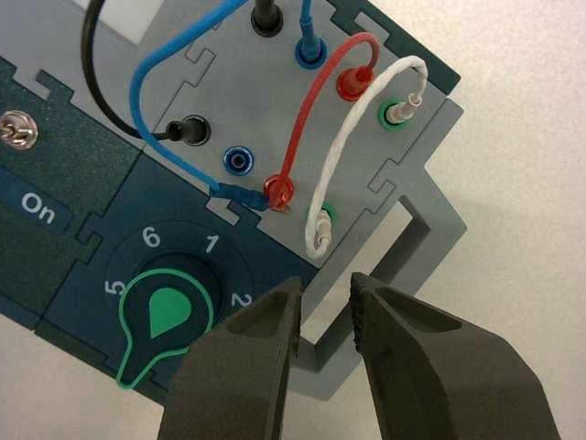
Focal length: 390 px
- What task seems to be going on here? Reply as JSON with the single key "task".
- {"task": "plugging or unplugging cables on a panel"}
- So how far away from us is the grey handle at pixel x=417, y=248 in this picture (inches)? No need to be exact. Say it as you would aloud.
- seven inches
- From where the camera stands, is point x=461, y=201 or point x=268, y=49 closer?
- point x=268, y=49
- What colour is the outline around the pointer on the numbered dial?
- The outline around the dial's pointer is green.
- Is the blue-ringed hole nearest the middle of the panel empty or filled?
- Empty
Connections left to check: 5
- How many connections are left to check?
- There are 5 connections left to check.
